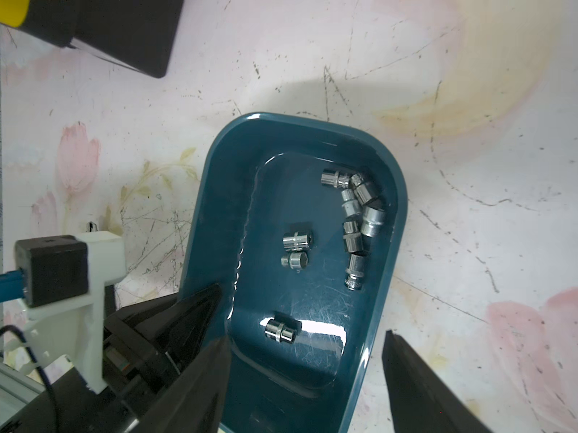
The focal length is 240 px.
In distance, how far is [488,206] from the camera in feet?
0.597

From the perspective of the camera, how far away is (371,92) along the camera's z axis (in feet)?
0.711

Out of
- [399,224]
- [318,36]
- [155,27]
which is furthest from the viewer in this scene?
[155,27]

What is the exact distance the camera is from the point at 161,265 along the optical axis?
1.098 ft

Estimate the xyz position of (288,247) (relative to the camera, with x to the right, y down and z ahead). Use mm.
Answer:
(0, 29, 244)

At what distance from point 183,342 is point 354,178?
202 mm

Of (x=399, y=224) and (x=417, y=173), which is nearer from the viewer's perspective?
(x=399, y=224)

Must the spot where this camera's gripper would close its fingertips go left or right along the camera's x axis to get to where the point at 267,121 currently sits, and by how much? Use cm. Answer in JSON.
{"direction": "left", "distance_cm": 2.3}

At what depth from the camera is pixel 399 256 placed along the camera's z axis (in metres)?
0.211

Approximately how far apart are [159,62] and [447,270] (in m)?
0.380

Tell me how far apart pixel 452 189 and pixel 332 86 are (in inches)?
5.52

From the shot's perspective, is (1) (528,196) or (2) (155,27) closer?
(1) (528,196)

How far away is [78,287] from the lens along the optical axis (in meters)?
0.154

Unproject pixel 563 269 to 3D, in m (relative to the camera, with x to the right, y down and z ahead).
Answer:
(0.199, 0.036, 0.165)

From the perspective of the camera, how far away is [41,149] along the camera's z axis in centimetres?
45.1

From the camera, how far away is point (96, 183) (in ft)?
1.274

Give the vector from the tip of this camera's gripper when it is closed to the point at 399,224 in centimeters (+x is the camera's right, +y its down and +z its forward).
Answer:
(6.3, -4.4, 5.2)

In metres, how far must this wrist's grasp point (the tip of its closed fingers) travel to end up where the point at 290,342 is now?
0.165

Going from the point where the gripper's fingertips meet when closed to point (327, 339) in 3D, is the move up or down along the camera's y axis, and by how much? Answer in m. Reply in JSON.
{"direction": "down", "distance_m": 0.062}

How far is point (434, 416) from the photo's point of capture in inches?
2.37

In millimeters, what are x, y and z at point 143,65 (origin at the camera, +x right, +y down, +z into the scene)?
(-170, -166, 294)

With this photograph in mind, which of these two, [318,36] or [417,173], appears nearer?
[417,173]

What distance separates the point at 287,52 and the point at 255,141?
100mm

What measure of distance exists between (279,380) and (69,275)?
200 mm

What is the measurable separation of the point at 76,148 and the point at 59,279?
35.8 cm

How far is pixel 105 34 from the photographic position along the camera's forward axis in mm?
250

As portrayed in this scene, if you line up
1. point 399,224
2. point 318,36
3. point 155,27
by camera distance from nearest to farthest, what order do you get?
point 399,224 → point 318,36 → point 155,27
